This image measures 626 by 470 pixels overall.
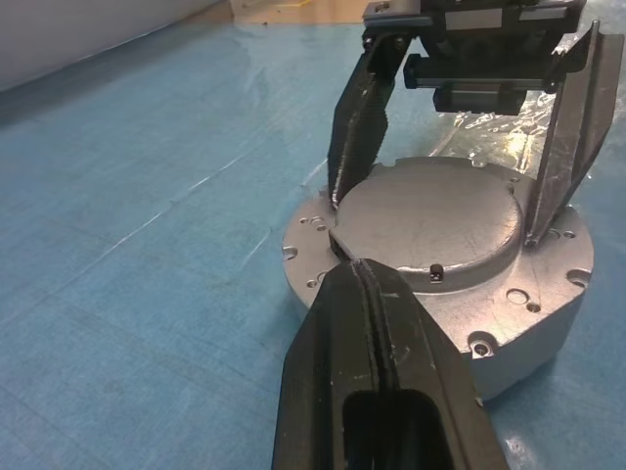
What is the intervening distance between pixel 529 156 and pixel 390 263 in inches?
6.48

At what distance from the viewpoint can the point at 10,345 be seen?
0.172 m

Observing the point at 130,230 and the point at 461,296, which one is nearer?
the point at 461,296

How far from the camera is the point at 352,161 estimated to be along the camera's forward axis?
149 mm

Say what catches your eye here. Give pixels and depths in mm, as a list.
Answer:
- motor housing (528, 313): 96 mm

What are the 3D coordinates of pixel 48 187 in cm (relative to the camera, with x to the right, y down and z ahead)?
(-20.1, -3.7, 28.5)

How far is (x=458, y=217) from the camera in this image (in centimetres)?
11.8

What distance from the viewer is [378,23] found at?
6.18 inches

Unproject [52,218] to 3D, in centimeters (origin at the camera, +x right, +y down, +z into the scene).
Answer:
(-17.4, -1.2, 25.0)

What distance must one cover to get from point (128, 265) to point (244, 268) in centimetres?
6.6

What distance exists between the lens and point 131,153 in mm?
308

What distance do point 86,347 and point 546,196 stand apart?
0.186 m

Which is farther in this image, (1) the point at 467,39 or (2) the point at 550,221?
(1) the point at 467,39

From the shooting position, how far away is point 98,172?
0.954 feet

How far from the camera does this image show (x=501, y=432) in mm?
116

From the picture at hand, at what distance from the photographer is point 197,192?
0.248m

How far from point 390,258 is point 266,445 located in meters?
0.073

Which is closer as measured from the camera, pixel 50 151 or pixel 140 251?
pixel 140 251
